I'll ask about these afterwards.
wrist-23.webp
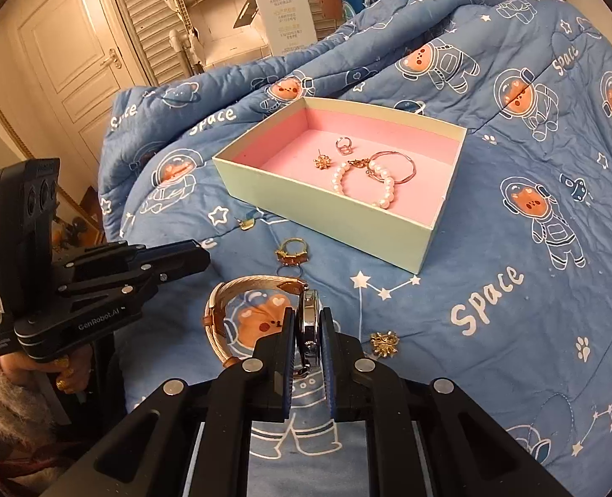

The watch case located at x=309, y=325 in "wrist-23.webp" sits 10.6 centimeters from the camera.
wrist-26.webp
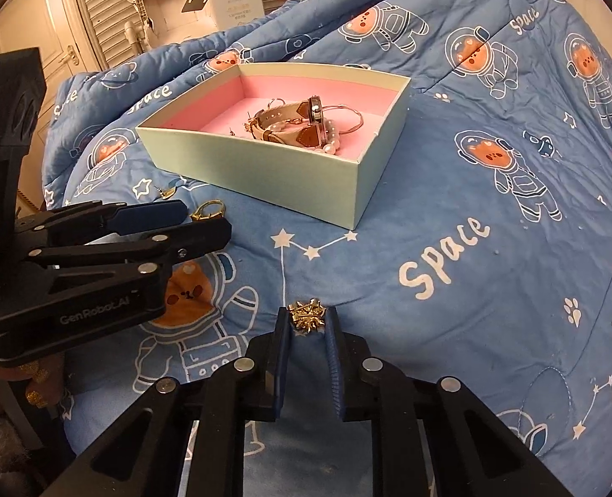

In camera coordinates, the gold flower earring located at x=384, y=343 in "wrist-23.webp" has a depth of 14.7 centimeters.
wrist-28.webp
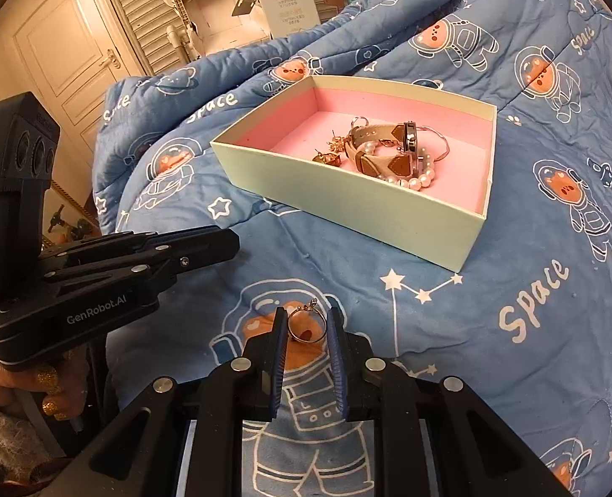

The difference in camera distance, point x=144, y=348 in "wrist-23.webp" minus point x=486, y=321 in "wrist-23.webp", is 2.6 centimeters.
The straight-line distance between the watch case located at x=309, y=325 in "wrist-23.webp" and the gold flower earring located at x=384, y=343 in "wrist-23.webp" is 6.7 centimeters.
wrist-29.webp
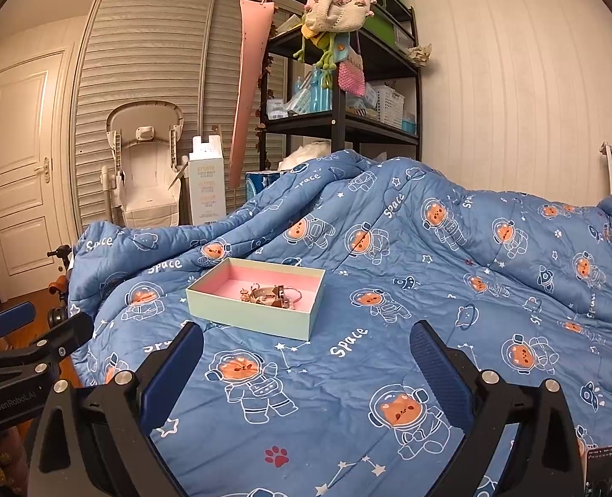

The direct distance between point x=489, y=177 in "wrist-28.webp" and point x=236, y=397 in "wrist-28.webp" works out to 14.9 centimeters.
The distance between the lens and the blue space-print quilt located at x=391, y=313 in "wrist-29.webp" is 40.5 centimeters.
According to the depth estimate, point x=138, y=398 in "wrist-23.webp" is 13.9 centimeters from the camera.
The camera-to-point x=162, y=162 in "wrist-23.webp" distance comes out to 29.4 centimeters.
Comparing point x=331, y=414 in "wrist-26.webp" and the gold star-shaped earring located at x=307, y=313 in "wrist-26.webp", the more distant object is the gold star-shaped earring located at x=307, y=313 in "wrist-26.webp".
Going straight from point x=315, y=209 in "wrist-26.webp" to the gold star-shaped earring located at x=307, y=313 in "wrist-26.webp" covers 6.1 centimeters.
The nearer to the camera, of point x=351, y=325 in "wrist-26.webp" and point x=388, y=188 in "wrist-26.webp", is point x=351, y=325 in "wrist-26.webp".
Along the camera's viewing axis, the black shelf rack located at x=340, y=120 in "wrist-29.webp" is 83.4 centimeters out.
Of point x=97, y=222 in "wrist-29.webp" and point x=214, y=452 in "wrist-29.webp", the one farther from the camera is point x=97, y=222 in "wrist-29.webp".
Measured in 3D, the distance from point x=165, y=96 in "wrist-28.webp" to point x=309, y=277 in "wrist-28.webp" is 30.4 centimeters.
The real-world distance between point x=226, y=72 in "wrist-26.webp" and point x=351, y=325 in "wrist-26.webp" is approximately 28.4 centimeters.
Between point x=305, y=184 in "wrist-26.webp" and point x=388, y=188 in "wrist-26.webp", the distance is 6.3 centimeters.
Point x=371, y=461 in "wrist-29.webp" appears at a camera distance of 16.8 centimeters.
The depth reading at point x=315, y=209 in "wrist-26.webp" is 14.9 centimeters.
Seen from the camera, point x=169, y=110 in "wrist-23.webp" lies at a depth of 29.3 centimeters.
